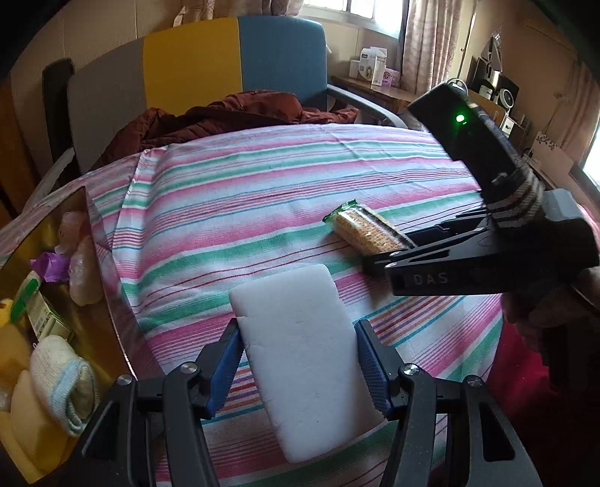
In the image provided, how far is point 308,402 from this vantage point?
90 millimetres

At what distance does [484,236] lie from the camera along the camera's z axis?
3.40 inches

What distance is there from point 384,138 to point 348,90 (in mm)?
810

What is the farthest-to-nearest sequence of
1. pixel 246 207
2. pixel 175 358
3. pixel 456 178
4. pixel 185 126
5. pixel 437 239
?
pixel 185 126 > pixel 456 178 > pixel 246 207 > pixel 437 239 > pixel 175 358

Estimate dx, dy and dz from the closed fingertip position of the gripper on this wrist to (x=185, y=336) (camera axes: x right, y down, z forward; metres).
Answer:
(-0.081, 0.018, 0.016)

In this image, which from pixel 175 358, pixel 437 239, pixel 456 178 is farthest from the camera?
pixel 456 178

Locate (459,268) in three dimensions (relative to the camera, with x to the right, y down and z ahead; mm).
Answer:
(72, 3, 85)

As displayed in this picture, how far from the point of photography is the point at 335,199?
0.853ft

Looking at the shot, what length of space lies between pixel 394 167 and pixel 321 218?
0.658ft

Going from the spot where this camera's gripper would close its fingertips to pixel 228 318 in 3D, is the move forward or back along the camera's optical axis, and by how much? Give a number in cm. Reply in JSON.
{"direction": "forward", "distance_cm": 2.8}

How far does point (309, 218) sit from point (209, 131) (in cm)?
37.2

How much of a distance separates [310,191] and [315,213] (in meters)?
0.040

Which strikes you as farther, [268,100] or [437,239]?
[268,100]

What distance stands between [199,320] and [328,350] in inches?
3.98

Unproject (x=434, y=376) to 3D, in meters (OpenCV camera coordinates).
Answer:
(0.104, 0.087, 0.138)

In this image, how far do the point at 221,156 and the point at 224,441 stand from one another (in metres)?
0.346

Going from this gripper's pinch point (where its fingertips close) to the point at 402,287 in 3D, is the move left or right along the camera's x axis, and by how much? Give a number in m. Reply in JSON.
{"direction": "right", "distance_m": 0.058}

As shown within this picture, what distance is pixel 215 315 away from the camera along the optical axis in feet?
0.521

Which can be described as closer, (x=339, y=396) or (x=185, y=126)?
(x=339, y=396)

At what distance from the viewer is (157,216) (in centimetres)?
22.2

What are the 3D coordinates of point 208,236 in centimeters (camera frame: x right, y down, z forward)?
(-8.6, -2.4, 20.6)

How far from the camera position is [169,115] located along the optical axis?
16.37 inches

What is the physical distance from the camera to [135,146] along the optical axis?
1.255 ft

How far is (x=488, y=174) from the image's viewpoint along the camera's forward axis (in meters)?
0.070

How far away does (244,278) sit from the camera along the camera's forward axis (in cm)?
18.2

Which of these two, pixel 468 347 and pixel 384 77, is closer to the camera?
pixel 468 347

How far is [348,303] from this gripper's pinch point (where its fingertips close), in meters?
0.060
